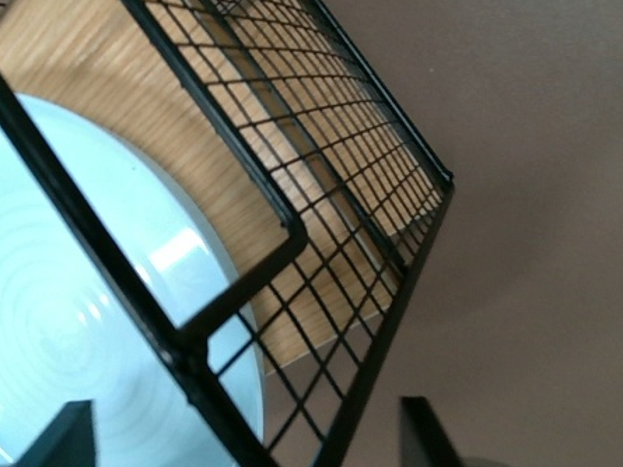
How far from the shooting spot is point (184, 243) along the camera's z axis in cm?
15.6

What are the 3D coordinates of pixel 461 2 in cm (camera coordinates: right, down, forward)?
(7.5, -11.6, 27.1)

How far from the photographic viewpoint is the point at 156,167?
0.155 m

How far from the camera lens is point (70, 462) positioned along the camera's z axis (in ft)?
0.435

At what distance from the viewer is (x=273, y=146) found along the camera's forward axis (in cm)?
14.4

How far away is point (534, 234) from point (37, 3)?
25.0cm

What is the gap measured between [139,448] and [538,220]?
0.719ft

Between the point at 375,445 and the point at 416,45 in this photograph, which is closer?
the point at 416,45

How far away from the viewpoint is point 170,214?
0.508 ft

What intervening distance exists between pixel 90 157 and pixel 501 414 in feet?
0.896

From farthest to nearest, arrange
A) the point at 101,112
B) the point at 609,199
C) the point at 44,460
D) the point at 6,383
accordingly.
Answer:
the point at 609,199 > the point at 6,383 > the point at 101,112 > the point at 44,460

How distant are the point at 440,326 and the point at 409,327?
18 millimetres

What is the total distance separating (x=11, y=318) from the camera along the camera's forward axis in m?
0.204

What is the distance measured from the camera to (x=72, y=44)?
0.547ft

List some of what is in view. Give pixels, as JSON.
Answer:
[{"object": "black wire basket", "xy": [294, 56]}]

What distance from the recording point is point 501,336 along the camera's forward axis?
0.310m

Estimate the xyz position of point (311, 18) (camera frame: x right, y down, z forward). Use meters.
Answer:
(0.000, -0.110, 0.273)

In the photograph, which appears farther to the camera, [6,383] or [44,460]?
[6,383]
